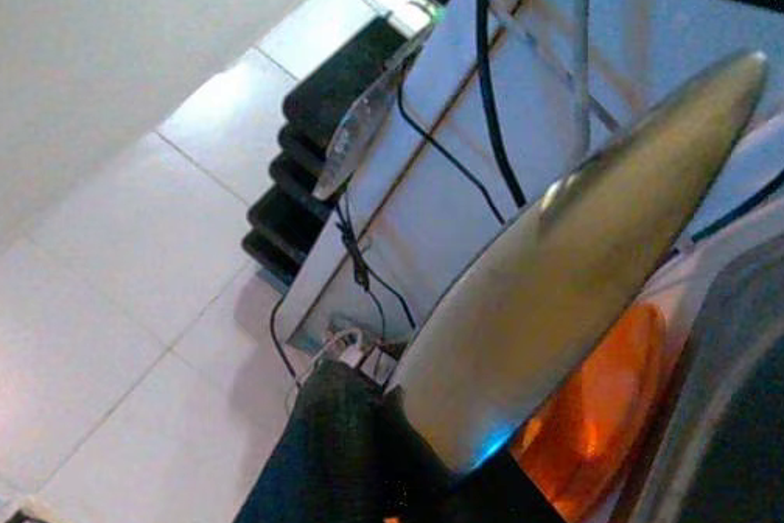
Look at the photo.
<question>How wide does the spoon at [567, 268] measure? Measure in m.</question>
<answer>0.015 m</answer>
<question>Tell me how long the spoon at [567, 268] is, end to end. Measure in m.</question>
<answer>0.055 m</answer>
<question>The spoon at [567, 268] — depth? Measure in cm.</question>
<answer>6.5 cm</answer>
